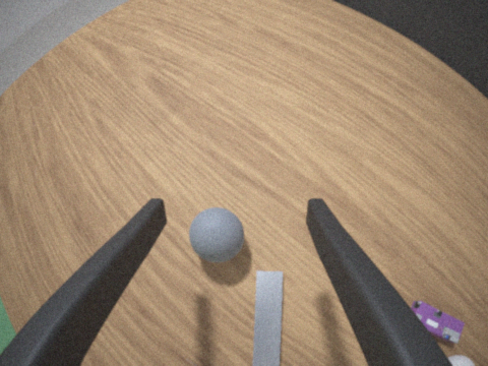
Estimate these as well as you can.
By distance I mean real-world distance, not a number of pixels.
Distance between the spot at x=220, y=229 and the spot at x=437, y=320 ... 20 cm
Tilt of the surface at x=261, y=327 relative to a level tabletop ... 0°
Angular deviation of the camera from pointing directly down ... 25°
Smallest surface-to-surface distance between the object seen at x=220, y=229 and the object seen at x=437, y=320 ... 15 cm
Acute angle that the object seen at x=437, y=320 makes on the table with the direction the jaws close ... 32°
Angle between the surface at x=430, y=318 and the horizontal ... 0°
